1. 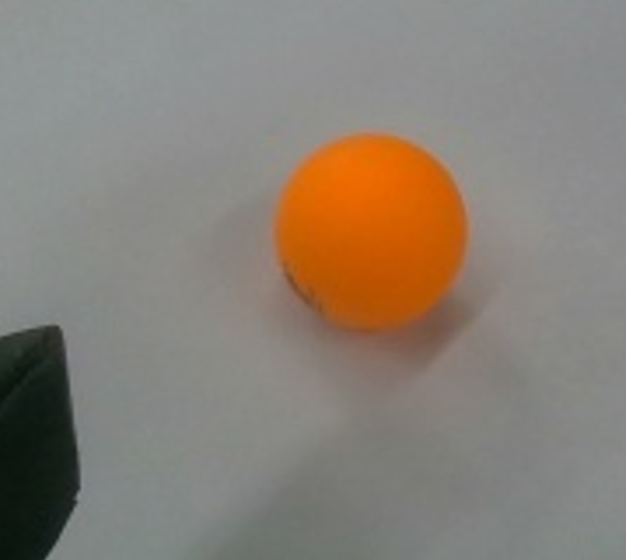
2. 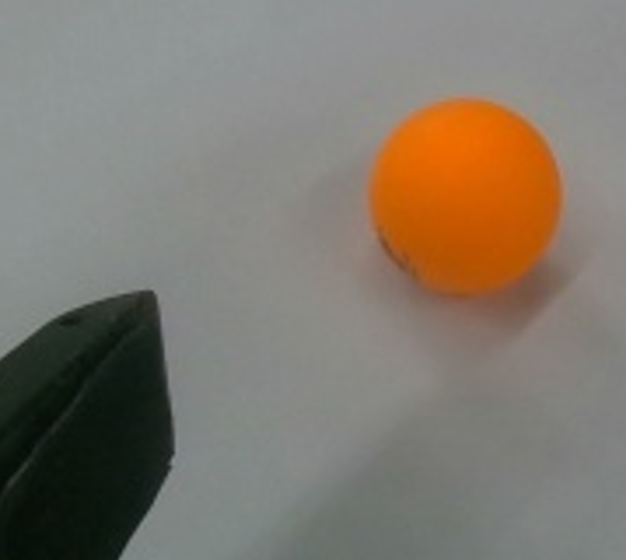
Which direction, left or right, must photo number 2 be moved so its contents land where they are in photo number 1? Left.
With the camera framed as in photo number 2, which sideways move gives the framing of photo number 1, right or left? Right.
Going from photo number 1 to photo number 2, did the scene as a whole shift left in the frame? No.
